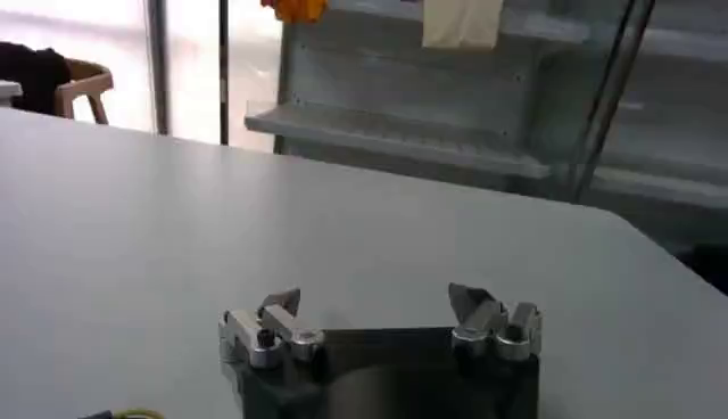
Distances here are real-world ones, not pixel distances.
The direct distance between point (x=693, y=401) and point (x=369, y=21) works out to 4.5 feet.
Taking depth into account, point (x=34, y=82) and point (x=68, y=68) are 0.5 feet apart.
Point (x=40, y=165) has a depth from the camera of 1.4 feet.
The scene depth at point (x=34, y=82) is 5.1 feet.
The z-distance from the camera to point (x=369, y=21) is 4.4 feet.
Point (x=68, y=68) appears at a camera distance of 5.5 feet.
